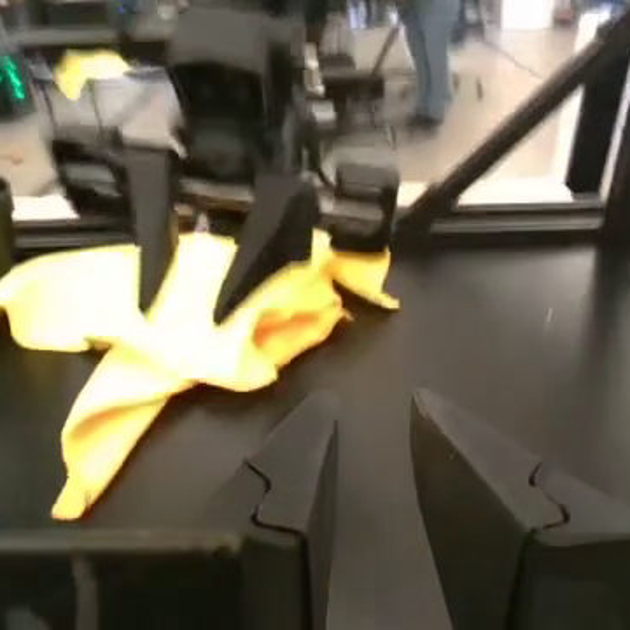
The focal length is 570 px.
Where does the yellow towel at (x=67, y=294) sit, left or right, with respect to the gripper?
left
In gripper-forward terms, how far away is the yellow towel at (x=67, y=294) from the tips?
Around 34.2 centimeters forward.
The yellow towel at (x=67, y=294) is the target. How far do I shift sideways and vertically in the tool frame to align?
You'd move 21.9 centimeters left and 8.0 centimeters down.
